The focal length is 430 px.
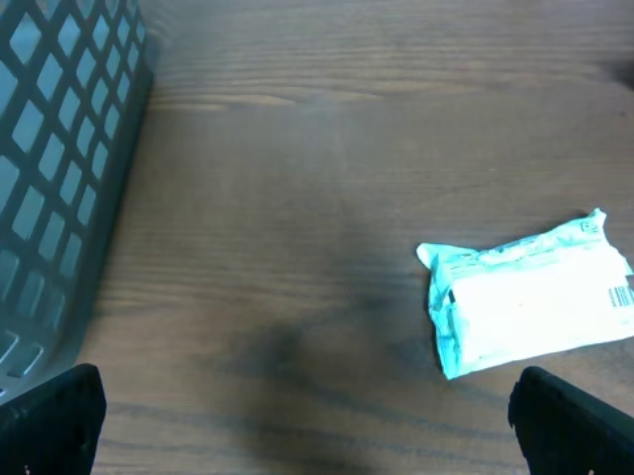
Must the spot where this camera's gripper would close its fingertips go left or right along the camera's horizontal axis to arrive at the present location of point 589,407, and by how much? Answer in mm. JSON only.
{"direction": "right", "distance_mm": 50}

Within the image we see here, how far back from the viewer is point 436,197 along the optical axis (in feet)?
1.01

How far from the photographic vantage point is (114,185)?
1.029 feet

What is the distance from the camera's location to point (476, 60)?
1.228ft

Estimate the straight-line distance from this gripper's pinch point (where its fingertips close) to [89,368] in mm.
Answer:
48

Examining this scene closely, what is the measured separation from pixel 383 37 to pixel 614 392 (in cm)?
33.2

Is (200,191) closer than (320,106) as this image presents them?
Yes

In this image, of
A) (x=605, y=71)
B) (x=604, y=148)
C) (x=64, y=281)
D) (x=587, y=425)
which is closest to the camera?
(x=587, y=425)

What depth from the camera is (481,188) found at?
308 millimetres

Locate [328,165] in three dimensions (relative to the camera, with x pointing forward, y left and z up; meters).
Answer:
(0.330, -0.008, 0.055)

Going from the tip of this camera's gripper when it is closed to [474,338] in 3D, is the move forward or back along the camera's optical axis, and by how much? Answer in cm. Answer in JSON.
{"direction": "forward", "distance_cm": 14.3}

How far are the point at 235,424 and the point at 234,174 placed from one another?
7.12 inches

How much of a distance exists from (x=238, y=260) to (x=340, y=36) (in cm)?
24.7

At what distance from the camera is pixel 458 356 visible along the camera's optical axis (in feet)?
0.79

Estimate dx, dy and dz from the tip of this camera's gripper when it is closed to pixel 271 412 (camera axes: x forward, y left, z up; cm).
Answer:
(15.0, 2.3, -6.7)

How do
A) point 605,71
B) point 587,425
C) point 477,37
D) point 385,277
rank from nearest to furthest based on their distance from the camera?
point 587,425
point 385,277
point 605,71
point 477,37

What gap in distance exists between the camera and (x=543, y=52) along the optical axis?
0.37m

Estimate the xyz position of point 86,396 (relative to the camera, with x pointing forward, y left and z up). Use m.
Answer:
(0.091, 0.050, -0.035)

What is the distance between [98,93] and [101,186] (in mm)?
62

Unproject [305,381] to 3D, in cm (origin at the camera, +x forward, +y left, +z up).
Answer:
(25.2, 0.7, -8.5)

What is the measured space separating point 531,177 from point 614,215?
0.187 ft

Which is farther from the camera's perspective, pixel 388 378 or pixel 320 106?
pixel 320 106

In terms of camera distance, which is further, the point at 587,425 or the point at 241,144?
the point at 241,144

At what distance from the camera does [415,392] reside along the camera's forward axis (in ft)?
0.80

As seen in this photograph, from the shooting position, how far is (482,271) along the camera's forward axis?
24.8 cm

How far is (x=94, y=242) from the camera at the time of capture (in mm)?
282

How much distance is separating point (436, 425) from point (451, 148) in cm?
19.7
